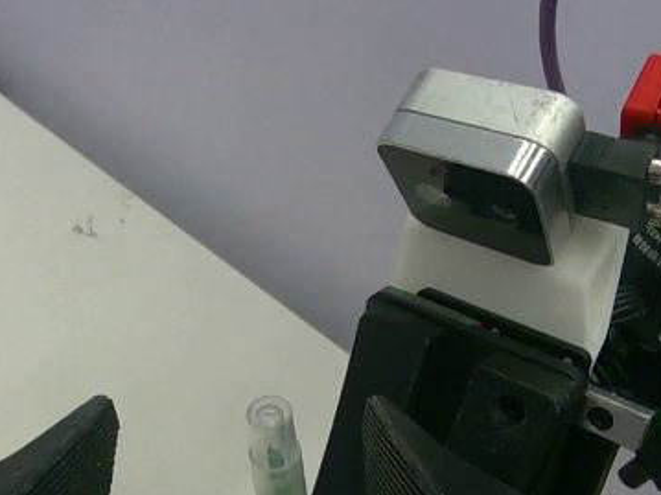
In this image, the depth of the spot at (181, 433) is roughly 57.3 centimeters.
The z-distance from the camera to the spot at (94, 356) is 58.9 centimeters.
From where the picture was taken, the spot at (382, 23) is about 68.4 centimeters away.
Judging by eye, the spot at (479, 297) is 19.3 centimeters from the camera.
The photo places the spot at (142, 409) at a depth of 57.2 centimeters.
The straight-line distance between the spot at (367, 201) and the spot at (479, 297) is 55.9 centimeters.
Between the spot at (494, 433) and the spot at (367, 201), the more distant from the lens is the spot at (367, 201).
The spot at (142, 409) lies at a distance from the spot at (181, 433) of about 3.8 centimeters.
